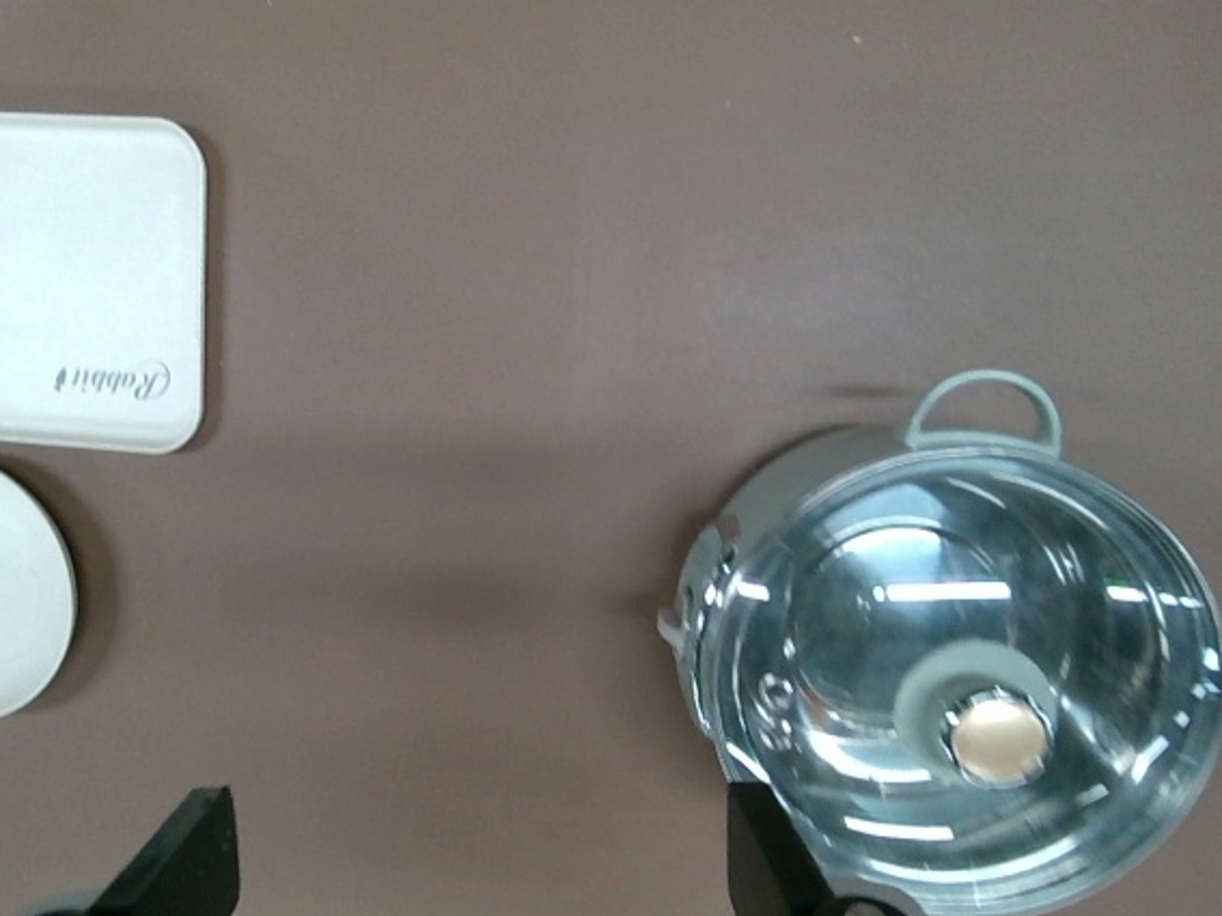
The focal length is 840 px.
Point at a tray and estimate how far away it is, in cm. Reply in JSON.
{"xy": [26, 248], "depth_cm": 57.1}
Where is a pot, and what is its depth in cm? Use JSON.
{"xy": [1018, 712], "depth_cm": 35.4}
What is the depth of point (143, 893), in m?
0.11
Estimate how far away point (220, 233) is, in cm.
55.6
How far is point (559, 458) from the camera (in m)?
0.55
